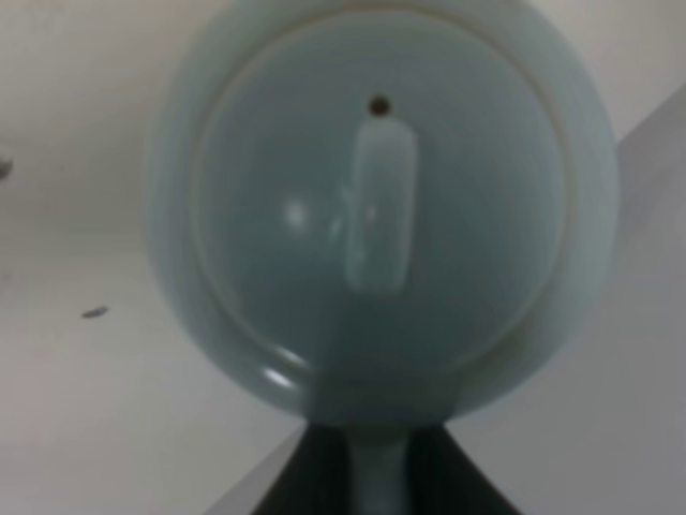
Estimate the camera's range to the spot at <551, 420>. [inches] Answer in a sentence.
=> The camera is separated from the spot at <551, 420> by 14.9in.
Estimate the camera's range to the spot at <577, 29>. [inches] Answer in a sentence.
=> The camera is separated from the spot at <577, 29> by 10.3in.
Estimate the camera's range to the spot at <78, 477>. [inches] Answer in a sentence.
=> The camera is separated from the spot at <78, 477> by 16.3in.
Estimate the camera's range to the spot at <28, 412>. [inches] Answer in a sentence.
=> The camera is separated from the spot at <28, 412> by 13.1in.
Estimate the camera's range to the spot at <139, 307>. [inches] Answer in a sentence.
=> The camera is separated from the spot at <139, 307> by 11.8in.
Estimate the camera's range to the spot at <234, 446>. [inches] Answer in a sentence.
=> The camera is separated from the spot at <234, 446> by 18.4in.
